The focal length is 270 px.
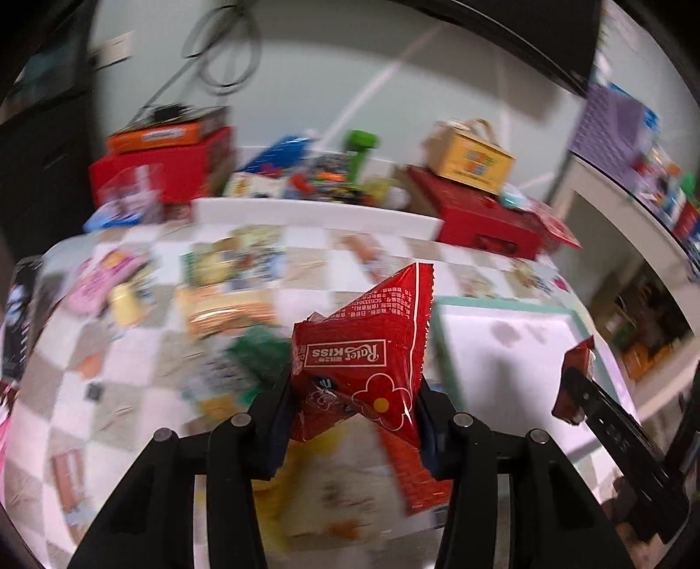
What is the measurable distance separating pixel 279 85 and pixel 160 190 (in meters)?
0.354

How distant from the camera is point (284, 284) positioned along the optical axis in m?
0.304

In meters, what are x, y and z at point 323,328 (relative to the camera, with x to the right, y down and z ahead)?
(-0.009, 0.010, 0.098)

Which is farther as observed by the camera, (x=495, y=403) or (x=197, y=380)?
(x=495, y=403)

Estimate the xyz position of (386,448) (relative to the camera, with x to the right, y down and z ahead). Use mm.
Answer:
(32, 123, 199)

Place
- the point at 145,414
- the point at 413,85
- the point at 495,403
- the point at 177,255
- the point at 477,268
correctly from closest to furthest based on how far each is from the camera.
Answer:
the point at 145,414, the point at 495,403, the point at 177,255, the point at 477,268, the point at 413,85

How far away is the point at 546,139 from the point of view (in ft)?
1.858

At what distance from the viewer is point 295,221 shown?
0.389 m

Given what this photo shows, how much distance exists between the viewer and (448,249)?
0.421 metres

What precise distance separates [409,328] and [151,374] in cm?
23.4

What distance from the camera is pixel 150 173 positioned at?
1.215ft

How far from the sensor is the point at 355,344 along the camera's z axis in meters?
0.090

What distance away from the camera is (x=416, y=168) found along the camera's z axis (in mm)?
625

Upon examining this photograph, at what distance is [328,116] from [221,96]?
0.887 ft

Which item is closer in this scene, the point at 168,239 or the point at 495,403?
the point at 495,403

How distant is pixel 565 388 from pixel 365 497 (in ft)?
0.586

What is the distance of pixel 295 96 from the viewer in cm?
48.3

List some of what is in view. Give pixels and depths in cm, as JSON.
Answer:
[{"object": "puffy snack bag", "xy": [363, 363], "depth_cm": 8.6}, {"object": "table", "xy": [140, 394], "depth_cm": 17.7}]
